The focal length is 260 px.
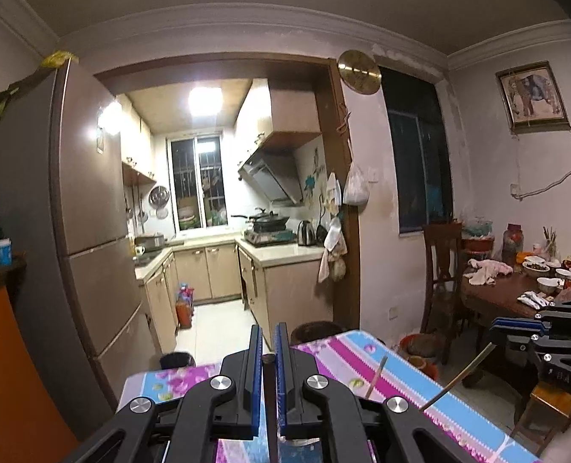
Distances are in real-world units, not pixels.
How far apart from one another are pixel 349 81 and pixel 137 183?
2.70m

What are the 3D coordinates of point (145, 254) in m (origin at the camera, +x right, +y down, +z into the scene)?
(-1.534, 0.223, 2.585)

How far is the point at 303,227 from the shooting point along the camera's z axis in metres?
2.18

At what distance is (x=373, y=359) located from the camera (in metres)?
0.65

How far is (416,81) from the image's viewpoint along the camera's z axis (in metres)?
1.88

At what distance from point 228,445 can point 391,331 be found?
5.771 feet

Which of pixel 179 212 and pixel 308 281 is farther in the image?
pixel 179 212

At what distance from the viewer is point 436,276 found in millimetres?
1878

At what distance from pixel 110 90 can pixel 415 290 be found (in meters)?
2.65

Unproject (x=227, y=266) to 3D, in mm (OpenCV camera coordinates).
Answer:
(-713, 428, 3137)

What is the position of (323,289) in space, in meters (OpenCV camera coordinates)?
(0.290, 0.429, 1.921)

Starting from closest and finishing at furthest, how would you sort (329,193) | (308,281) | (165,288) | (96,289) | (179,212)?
(96,289) < (329,193) < (308,281) < (165,288) < (179,212)

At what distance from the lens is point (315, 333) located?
180.5 centimetres

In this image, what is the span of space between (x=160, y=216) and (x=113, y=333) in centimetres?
273.1

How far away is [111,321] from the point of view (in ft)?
2.60

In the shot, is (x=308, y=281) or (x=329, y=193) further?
(x=308, y=281)

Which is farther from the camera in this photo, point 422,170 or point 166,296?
point 166,296

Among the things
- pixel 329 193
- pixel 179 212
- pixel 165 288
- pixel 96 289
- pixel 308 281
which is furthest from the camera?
pixel 179 212

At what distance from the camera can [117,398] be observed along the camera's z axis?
66.3 centimetres

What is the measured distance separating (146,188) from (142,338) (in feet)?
8.64

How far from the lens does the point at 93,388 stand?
0.62 meters

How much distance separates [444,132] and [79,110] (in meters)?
2.66

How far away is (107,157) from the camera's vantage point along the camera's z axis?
0.93 meters
